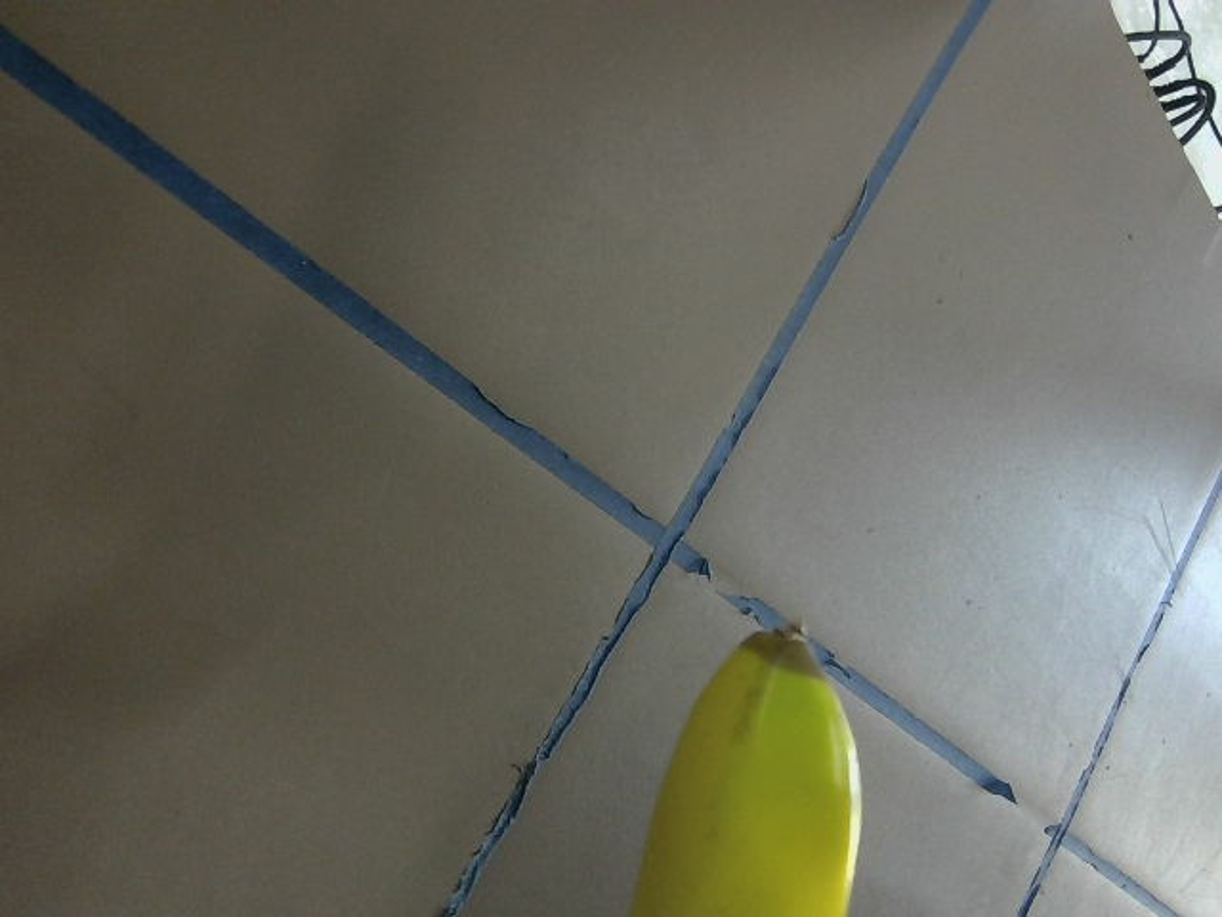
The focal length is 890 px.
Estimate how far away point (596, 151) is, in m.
0.341
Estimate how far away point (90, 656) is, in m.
0.272
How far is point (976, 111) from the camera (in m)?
0.450
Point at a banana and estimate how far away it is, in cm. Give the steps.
Pixel: (757, 812)
Edge pixels: (667, 772), (858, 772)
Size in the image = 858 - 667 = 191 px
Actual size ≈ 3.5 cm
Distance = focal length * actual size / size in the image = 890 * 3.5 / 191 = 16.3 cm
